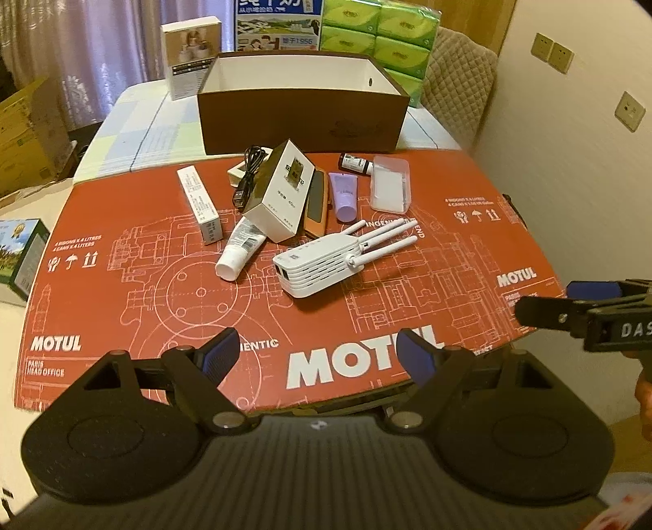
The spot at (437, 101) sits 87.9 cm from the camera.
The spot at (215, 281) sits 33.7 cm from the camera.
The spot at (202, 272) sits 34.2 cm from the camera.
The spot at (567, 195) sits 71.4 cm from the camera.
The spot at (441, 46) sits 72.9 cm from the camera.
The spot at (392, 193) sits 42.7 cm from the camera.
